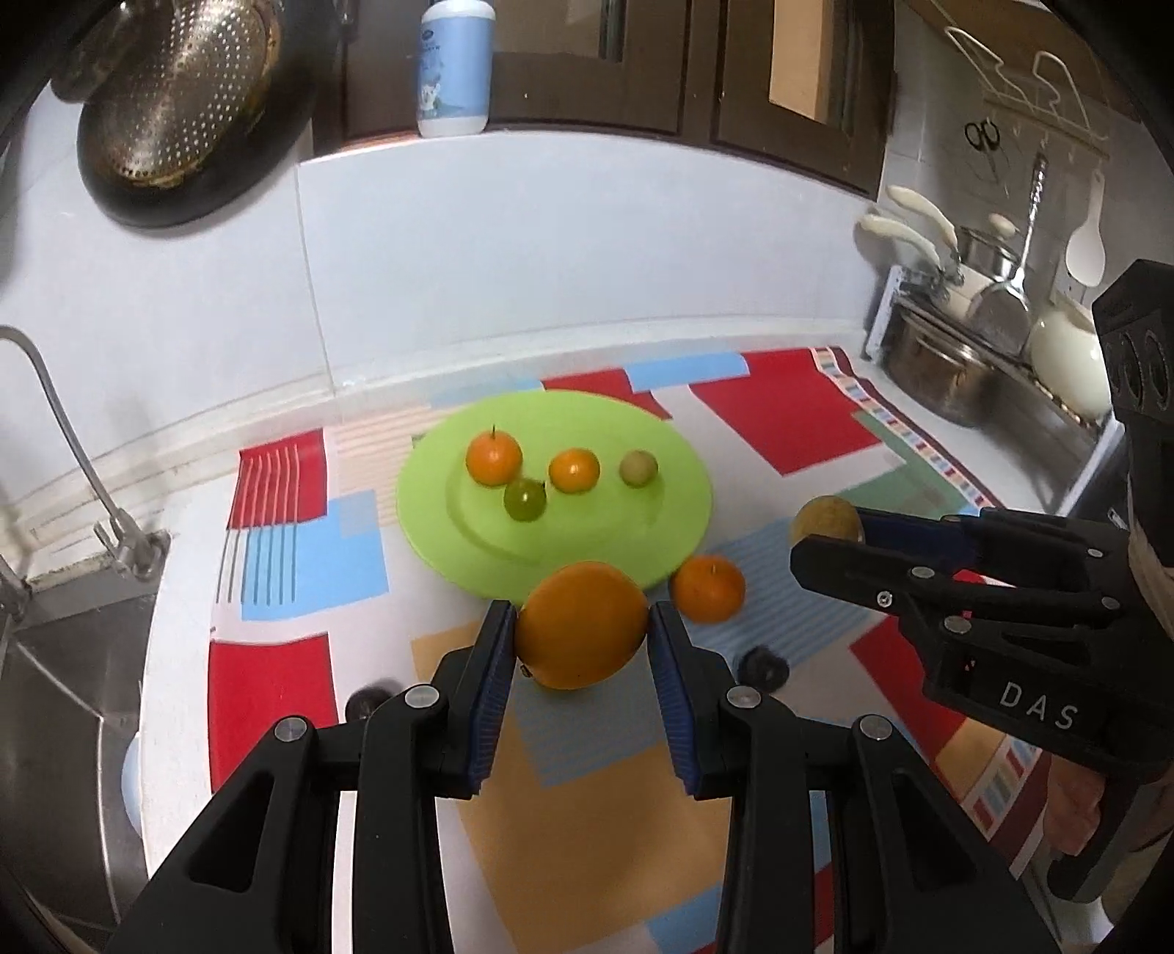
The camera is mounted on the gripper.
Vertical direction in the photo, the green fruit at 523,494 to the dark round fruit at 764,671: down.
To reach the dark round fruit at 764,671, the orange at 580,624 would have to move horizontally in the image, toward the right.
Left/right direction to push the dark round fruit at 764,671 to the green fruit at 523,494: left.
